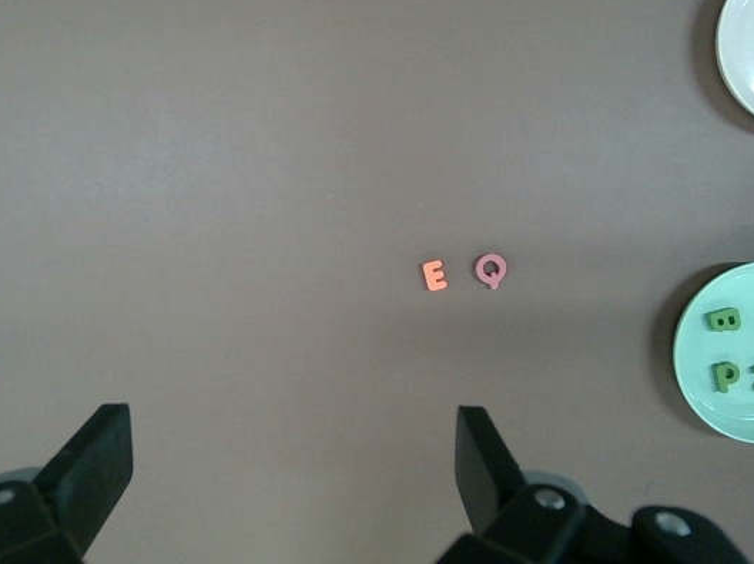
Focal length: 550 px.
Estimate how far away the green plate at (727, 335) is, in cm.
60.4
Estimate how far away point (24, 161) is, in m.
0.618
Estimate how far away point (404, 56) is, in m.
0.607
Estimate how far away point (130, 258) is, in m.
0.621
